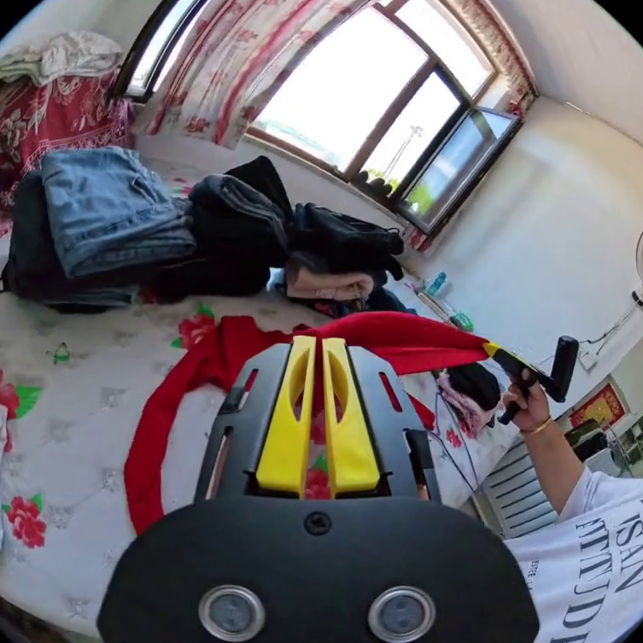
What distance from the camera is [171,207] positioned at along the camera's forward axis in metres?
0.483

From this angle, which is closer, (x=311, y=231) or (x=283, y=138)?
(x=311, y=231)

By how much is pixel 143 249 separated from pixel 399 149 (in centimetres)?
250.7

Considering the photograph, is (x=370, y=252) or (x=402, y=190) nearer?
(x=370, y=252)

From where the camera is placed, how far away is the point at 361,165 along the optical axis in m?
2.038

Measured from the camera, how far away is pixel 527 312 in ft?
5.223

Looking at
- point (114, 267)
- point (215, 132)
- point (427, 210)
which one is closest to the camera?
point (114, 267)

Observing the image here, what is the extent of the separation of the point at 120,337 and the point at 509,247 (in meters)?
2.590

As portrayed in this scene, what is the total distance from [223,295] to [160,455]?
51.3cm

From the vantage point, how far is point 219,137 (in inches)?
51.49

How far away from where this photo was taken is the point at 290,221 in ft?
2.385

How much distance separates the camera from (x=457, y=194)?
188.6cm

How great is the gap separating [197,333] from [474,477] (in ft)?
3.417

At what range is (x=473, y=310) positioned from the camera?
2.008 meters

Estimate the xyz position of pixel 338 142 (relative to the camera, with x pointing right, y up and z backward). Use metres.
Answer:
(0.151, 1.629, -1.845)

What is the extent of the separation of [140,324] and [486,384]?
1.287m

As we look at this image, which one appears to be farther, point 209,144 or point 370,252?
point 209,144

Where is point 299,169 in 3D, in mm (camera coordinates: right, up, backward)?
(-176, 1209, -1702)

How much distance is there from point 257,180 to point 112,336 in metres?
0.565

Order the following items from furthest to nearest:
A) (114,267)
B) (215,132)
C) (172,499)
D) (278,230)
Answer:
(215,132) > (278,230) > (114,267) > (172,499)

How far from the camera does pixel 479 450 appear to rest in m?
0.794

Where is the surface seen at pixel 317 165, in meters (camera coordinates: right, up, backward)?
(-0.039, 1.386, -1.889)

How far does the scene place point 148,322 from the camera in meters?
0.508
